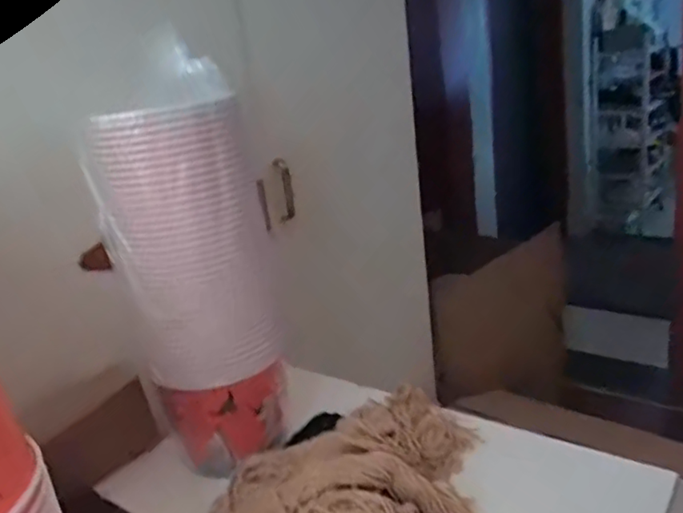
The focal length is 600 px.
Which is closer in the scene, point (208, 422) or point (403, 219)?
point (208, 422)

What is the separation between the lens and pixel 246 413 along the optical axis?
0.68m

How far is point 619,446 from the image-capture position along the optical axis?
137.9cm

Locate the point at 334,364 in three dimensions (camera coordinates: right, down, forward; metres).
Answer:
(-0.018, 0.267, 1.489)

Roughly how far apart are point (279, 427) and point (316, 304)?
0.71 meters

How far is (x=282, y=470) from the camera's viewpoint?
61.5cm

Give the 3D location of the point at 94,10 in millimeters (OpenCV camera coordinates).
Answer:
(-449, -447, 1095)

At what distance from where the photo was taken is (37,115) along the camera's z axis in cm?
82.3

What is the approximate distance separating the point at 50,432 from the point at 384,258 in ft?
2.45

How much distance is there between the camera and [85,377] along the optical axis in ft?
2.67

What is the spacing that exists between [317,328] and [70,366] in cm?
71.7

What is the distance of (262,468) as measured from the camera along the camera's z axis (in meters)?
0.62

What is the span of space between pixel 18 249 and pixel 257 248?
1.103ft

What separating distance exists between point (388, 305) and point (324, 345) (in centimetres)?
19.9

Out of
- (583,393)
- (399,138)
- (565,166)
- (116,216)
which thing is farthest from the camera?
(583,393)

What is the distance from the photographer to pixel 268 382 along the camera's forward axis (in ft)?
2.28

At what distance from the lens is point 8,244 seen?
0.78 metres

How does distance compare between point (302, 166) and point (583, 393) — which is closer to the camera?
point (302, 166)

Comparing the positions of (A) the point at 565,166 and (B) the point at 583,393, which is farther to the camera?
(B) the point at 583,393

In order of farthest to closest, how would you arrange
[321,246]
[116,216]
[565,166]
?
[565,166] → [321,246] → [116,216]

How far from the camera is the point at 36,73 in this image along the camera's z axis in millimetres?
817

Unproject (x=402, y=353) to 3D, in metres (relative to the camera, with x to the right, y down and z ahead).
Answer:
(0.147, 0.233, 1.451)

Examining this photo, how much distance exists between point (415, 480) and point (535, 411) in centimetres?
100.8
